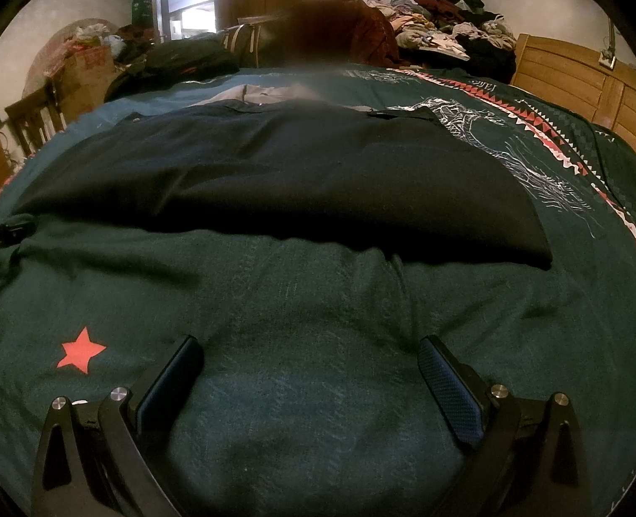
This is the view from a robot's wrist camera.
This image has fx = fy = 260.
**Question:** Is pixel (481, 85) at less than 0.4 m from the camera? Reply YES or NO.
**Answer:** NO

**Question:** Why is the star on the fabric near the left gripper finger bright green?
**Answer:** The star isn't green; it is a red-orange colour.

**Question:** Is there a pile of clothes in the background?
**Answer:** Yes, clothes are heaped up at the back of the scene.

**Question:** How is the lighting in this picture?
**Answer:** It is fairly dim indoors, with a bright patch at the top left.

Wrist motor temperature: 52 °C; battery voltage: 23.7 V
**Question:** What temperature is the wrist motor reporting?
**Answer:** 52 °C

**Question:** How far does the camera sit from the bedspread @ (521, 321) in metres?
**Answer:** 0.093

